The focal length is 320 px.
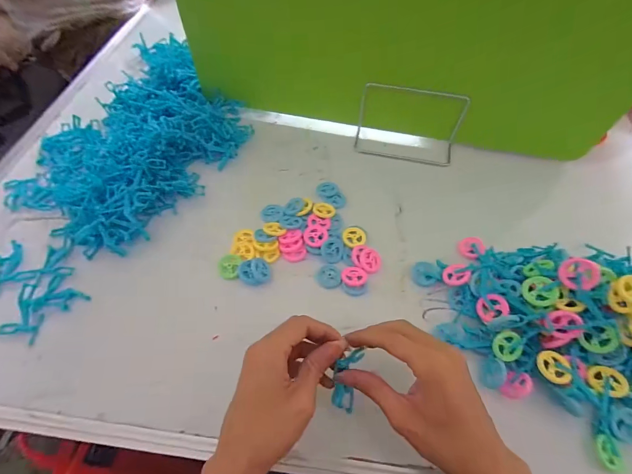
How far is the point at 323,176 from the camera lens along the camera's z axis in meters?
0.478

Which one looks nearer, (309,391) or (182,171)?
(309,391)

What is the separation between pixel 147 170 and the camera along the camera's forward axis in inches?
16.34

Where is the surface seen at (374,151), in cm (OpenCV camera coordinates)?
(9.1, -13.3, 50.1)

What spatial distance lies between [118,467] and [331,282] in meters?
0.477

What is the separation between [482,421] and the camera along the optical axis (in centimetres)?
23.8

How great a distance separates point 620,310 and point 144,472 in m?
0.684

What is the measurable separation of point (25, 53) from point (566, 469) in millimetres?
1469

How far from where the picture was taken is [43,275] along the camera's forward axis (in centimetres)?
37.5

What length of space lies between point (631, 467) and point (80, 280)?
58.5 centimetres

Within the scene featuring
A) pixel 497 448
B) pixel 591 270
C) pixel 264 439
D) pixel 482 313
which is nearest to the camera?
pixel 264 439

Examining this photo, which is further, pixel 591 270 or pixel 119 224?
pixel 119 224

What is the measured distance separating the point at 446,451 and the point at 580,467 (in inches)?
6.90

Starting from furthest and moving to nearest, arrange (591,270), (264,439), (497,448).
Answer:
(591,270)
(497,448)
(264,439)

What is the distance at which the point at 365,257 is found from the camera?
391 mm

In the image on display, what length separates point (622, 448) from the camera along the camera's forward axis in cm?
29.2

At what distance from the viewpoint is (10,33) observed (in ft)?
3.002

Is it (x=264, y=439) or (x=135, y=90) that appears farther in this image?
(x=135, y=90)

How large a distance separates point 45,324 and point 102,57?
0.547 meters

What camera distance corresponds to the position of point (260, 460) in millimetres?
211

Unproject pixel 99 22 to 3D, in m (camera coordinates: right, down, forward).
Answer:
(-0.532, -0.527, 0.793)

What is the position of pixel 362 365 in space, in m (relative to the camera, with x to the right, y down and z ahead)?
(0.049, 0.136, 0.342)

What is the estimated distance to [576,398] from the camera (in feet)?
0.973
